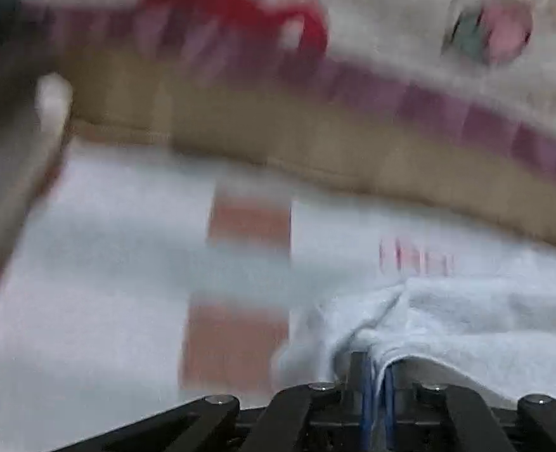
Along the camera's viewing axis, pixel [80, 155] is 16in out.
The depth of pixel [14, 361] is 9in.
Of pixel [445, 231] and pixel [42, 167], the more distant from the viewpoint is pixel [445, 231].
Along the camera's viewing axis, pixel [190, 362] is 11in out.
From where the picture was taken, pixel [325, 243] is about 15in away.
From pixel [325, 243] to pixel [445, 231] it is 6in.
